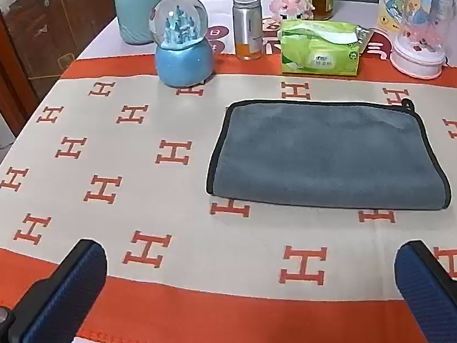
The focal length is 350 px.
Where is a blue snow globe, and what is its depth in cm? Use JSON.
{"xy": [179, 22], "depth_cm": 52.5}
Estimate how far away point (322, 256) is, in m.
0.357
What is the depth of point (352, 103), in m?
0.515
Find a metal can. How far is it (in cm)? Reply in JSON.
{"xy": [247, 7], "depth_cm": 56.9}
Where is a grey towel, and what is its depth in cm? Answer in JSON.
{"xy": [294, 153], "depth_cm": 44.7}
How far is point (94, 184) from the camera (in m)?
0.443
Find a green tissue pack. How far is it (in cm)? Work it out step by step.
Position in the image: (312, 47)
Edge pixels: (280, 46), (362, 49)
Size in pixels = √((362 − 280)² + (49 − 46)²) = 82 px
Physical size ≈ 13.7 cm
Distance = focal length × physical size ÷ size in pixels = 350 × 13.7 ÷ 82 = 58.5 cm
